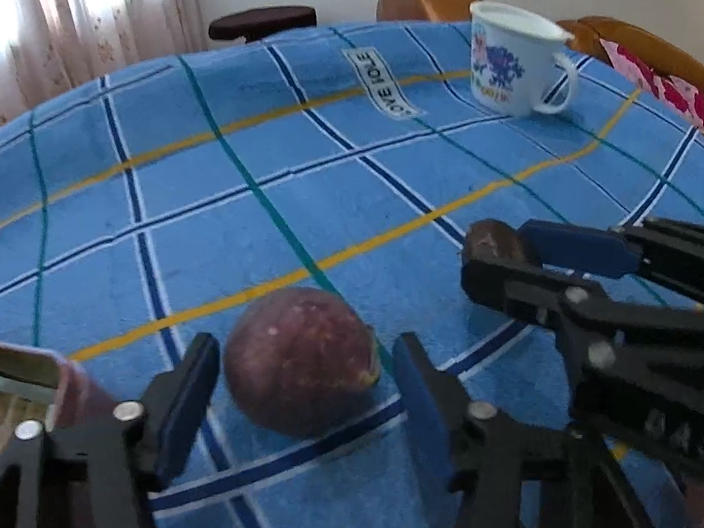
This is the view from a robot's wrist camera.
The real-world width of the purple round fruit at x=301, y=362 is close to 4.9 cm.
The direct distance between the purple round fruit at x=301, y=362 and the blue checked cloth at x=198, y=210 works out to 14.2 cm.
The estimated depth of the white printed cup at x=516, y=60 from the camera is 24.3 cm.
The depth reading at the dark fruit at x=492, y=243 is 12.4 cm.
